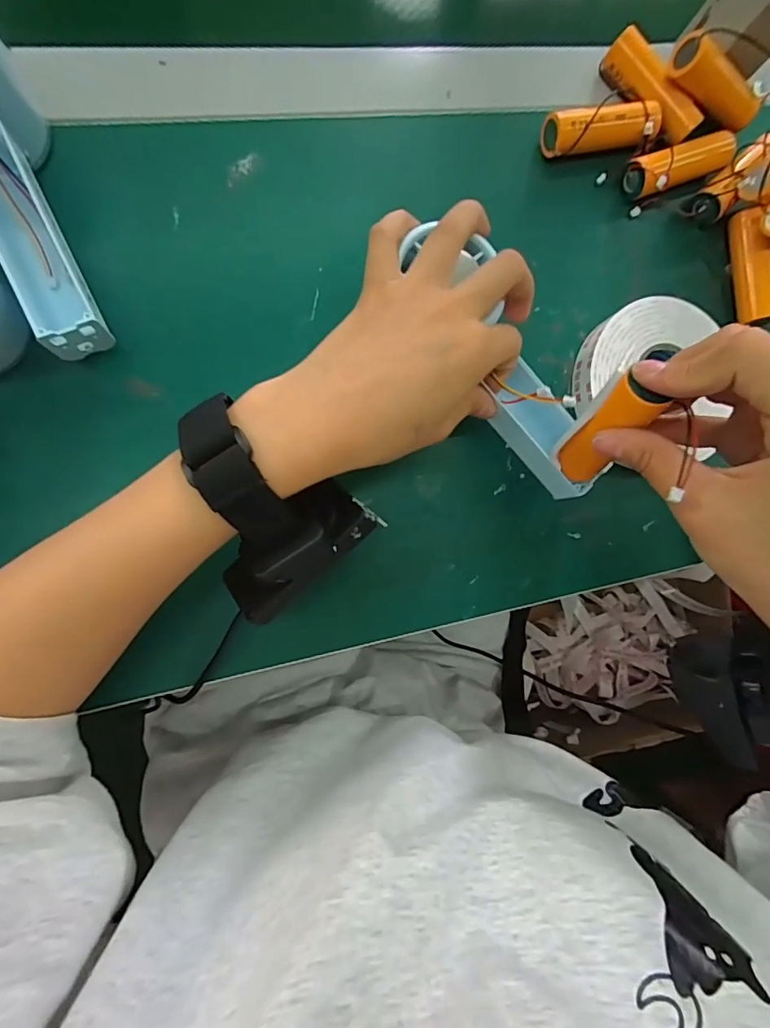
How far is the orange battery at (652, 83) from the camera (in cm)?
30.5
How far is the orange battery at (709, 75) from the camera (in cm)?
30.0
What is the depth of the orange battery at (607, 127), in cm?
29.6
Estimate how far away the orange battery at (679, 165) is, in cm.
31.1
